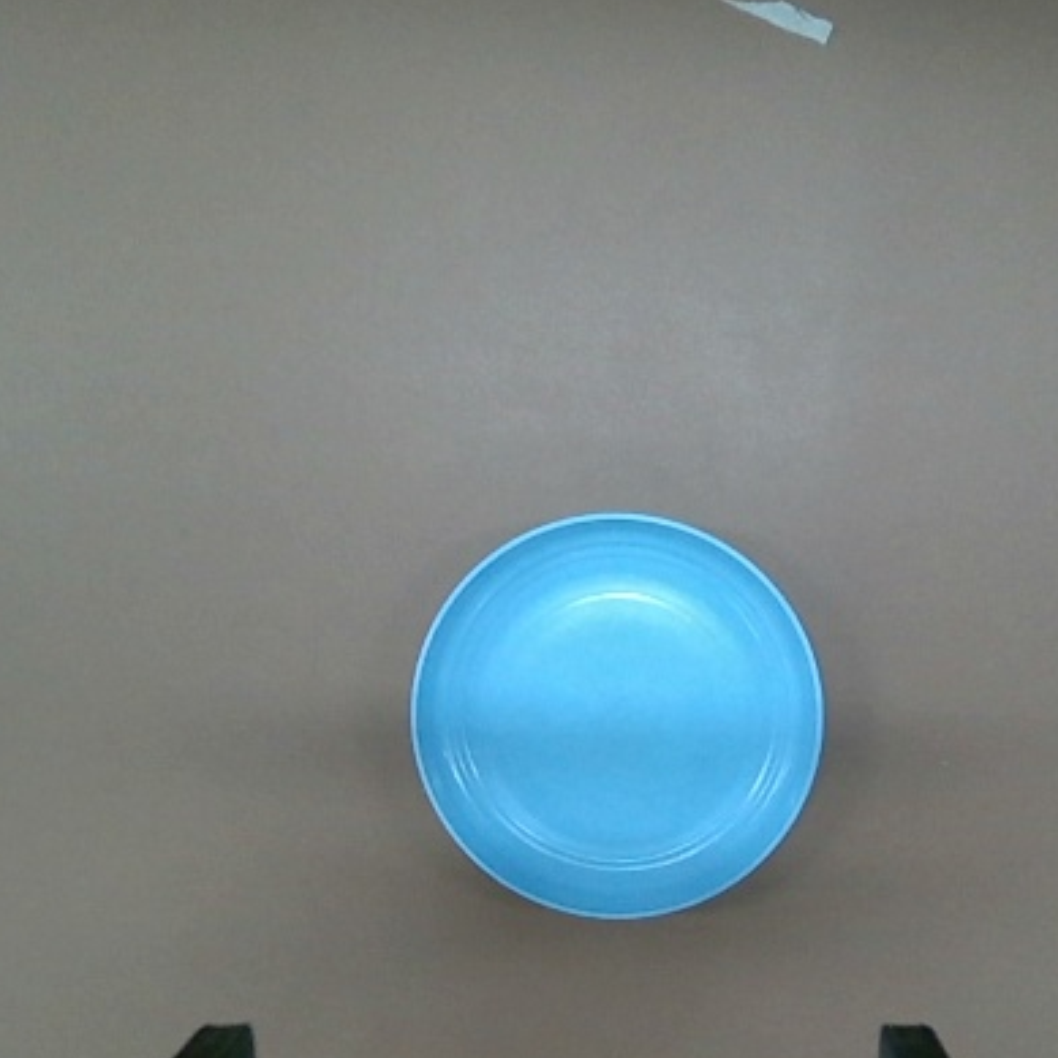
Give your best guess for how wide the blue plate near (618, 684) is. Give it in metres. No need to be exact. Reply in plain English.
The blue plate near (618, 684) is approximately 0.20 m in width.
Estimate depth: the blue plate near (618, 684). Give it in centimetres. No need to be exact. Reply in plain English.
From where the picture was taken, the blue plate near (618, 684) is about 52 cm away.
